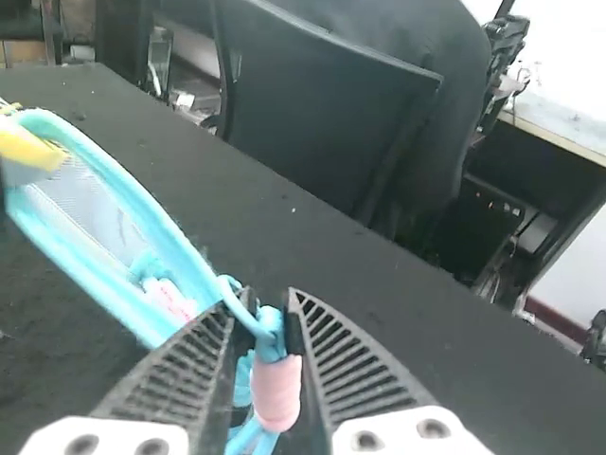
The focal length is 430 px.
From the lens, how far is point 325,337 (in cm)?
10.7

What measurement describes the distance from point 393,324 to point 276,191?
207 millimetres

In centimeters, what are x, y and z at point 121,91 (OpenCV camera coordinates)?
(-24.7, -18.8, 60.8)

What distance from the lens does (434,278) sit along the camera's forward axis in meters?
0.447

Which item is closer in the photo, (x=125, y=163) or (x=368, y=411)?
(x=368, y=411)

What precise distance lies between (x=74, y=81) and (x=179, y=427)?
63.8 cm

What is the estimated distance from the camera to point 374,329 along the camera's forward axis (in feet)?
1.229

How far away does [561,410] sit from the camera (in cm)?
35.4

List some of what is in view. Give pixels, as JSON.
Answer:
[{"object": "cluttered desk", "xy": [559, 118]}, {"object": "black office chair", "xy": [331, 124]}]

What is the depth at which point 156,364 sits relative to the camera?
0.094 metres

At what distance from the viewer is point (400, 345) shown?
0.368 m

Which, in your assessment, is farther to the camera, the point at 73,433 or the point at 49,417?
the point at 49,417

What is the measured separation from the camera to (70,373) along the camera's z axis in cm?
28.4

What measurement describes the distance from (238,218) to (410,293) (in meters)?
0.190

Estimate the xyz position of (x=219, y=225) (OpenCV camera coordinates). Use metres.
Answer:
(-0.079, 0.000, 0.433)

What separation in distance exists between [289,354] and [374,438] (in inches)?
2.15

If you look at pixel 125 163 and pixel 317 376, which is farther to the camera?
pixel 125 163

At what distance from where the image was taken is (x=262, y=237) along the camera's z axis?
0.435 metres
